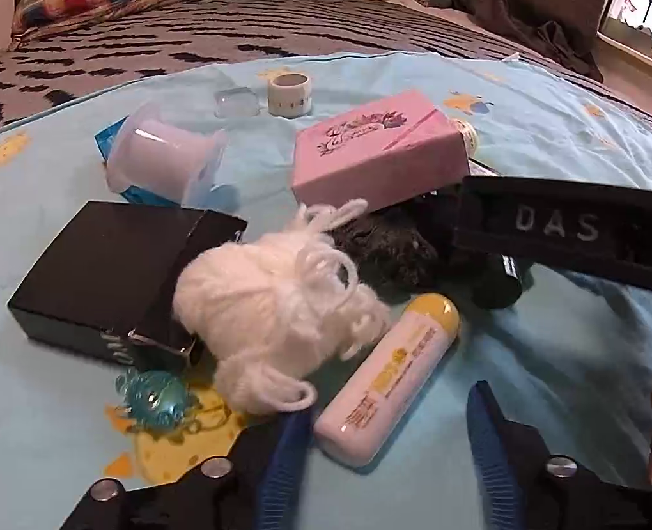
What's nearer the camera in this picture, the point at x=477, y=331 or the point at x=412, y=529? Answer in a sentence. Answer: The point at x=412, y=529 is closer to the camera.
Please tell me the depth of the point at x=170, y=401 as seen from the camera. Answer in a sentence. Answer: I'd estimate 11.3 cm.
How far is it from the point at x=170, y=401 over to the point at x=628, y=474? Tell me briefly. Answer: roughly 15.6 cm
